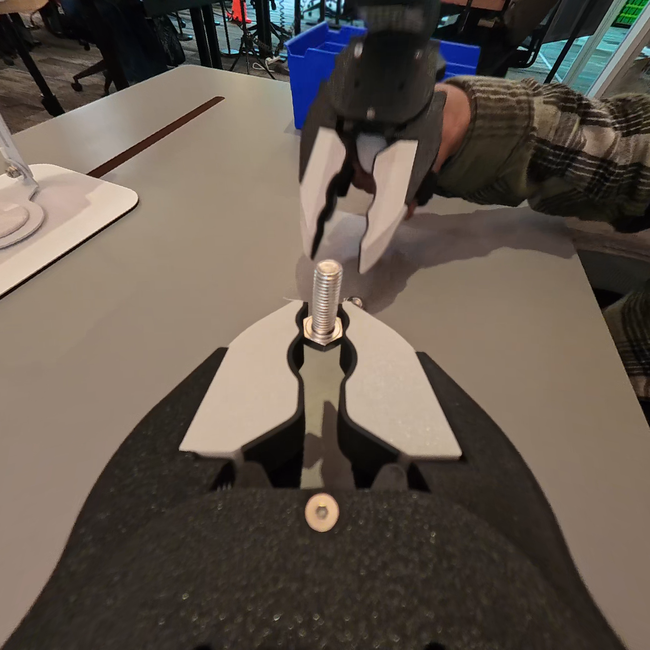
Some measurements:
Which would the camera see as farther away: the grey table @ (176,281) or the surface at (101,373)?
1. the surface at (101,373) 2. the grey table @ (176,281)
2
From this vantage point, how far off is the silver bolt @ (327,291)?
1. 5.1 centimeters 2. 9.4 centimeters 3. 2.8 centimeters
2
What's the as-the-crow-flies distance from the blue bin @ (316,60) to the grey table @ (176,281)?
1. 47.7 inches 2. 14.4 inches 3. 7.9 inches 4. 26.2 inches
2
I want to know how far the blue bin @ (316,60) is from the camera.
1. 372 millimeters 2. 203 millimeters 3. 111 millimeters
1
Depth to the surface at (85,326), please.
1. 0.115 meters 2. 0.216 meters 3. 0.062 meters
2
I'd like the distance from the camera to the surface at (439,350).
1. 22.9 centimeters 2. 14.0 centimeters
1
